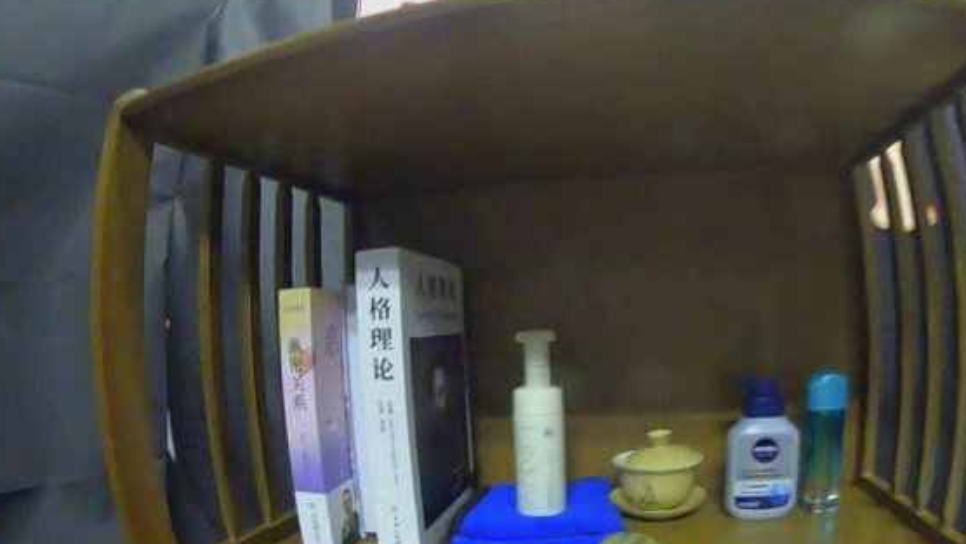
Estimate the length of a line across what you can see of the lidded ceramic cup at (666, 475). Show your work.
Actual size ≈ 7.5 cm
Opposite edges: (615, 475), (701, 475)
Apparent size = 701 − 615 = 86 px
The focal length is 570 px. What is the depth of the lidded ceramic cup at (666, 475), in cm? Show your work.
Distance from the camera = focal length × actual size / apparent size = 570 × 7.5 / 86 = 49.7 cm
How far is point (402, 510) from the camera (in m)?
0.41
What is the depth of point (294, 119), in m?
0.35
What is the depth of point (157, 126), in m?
0.32
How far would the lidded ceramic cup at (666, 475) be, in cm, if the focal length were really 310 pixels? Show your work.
Distance from the camera = focal length × actual size / apparent size = 310 × 7.5 / 86 = 27.0 cm
